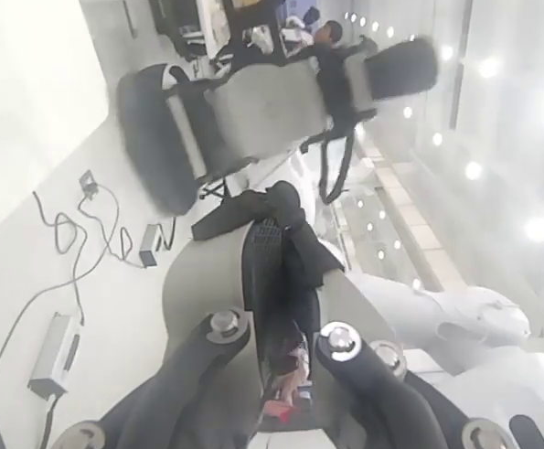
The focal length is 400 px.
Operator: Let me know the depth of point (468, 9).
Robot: 5.98 m
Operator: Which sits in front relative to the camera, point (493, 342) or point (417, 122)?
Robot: Point (493, 342)
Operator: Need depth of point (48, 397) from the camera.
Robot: 1.49 m
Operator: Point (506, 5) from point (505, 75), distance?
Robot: 0.89 m
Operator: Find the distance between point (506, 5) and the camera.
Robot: 5.28 m
